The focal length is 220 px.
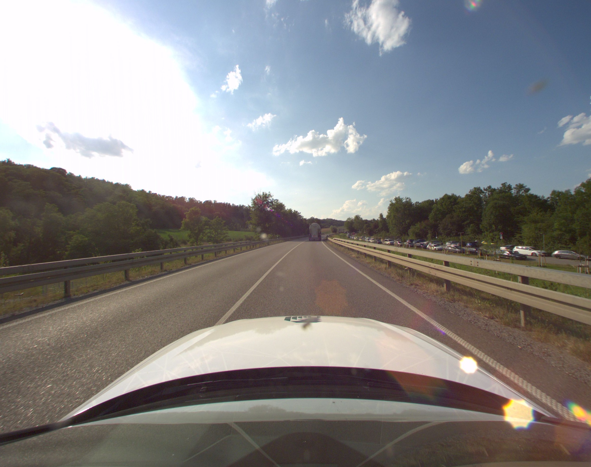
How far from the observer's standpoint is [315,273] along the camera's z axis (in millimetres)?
8272

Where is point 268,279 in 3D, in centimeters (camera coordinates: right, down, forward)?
(-103, 153, 726)

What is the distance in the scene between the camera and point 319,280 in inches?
276

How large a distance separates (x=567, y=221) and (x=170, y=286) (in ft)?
204

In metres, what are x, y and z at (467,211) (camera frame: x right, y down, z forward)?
(55.69, -6.88, 73.39)

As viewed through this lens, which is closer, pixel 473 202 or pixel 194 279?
pixel 194 279

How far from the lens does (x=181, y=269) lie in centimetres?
970

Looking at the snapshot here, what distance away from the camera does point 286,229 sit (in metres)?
66.0

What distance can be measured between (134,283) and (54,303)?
2.04 metres

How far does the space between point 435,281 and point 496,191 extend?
295 ft

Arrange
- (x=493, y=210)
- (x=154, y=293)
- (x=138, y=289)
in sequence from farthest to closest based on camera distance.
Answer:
(x=493, y=210) → (x=138, y=289) → (x=154, y=293)

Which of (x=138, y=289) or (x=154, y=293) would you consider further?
(x=138, y=289)

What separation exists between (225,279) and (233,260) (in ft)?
17.3

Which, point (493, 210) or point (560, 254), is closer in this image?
point (560, 254)

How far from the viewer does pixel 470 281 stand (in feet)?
14.7

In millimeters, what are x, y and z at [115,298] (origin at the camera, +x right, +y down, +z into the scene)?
(-4447, 1583, 5354)

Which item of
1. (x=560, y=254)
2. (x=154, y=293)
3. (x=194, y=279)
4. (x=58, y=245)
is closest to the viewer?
(x=154, y=293)

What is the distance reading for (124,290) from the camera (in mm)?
6012

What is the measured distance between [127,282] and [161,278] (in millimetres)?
947

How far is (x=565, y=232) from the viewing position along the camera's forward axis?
3765 cm

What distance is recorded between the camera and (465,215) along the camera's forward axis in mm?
74654

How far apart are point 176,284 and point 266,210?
167ft

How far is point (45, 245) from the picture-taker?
77111mm
